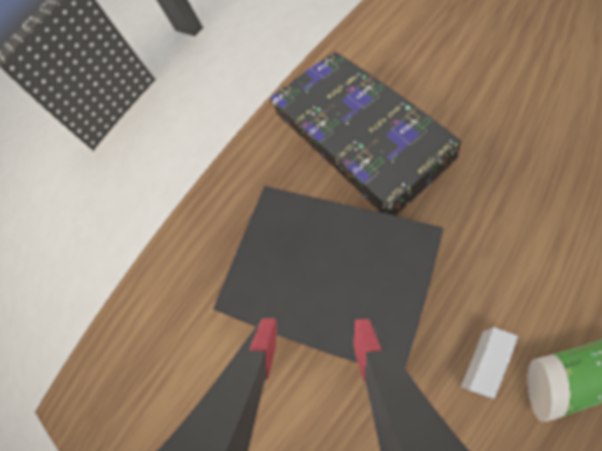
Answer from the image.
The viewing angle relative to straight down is 26°.
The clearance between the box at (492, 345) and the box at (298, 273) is 5.2 cm.
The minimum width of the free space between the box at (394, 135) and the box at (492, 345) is 13.4 cm.
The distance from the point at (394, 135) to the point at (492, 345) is 20.7 cm.
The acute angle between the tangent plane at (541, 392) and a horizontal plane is 90°.
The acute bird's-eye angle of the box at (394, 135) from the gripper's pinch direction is 51°.
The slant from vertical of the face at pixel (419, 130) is 90°.
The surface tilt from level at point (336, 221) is 0°.
